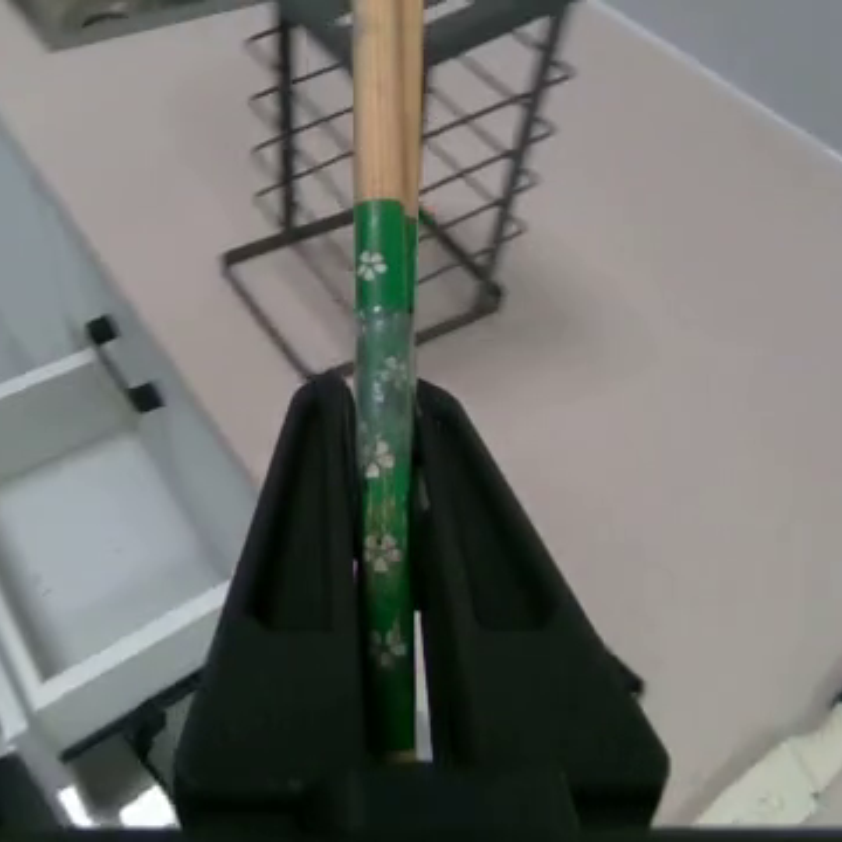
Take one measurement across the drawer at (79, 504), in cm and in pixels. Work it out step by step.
Real span ≈ 33.8 cm
Edges: (30, 373), (151, 692)
Apparent span = √((151 − 30)² + (692 − 373)²) = 341 px
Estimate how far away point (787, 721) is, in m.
0.361
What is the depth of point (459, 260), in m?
0.521
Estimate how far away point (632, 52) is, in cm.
72.2
